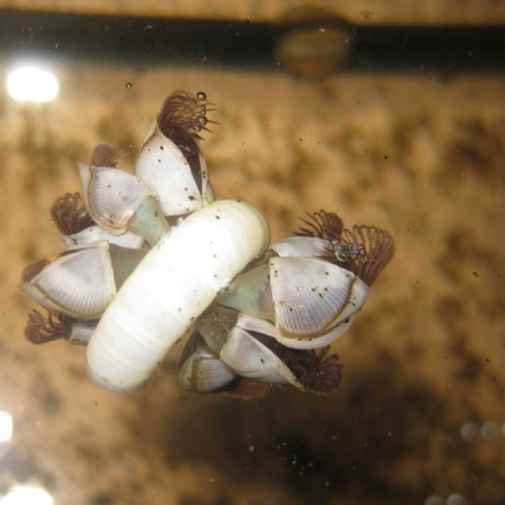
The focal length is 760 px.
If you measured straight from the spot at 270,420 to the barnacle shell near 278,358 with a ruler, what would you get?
0.020 metres
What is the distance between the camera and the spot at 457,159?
0.093 metres
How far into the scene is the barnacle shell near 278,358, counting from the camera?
0.074 metres
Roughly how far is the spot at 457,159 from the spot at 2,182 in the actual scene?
0.056 metres
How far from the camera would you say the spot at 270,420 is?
0.091 metres
